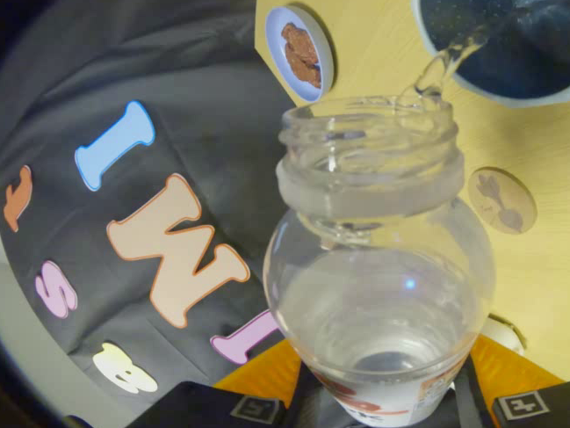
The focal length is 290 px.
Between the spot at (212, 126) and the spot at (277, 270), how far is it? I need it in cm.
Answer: 74.9 cm
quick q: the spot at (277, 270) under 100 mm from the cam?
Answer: yes
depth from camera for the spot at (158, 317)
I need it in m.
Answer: 0.714 m
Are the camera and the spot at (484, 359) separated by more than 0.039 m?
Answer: yes
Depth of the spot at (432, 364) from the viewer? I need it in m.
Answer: 0.063 m
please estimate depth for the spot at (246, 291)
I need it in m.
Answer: 0.732 m
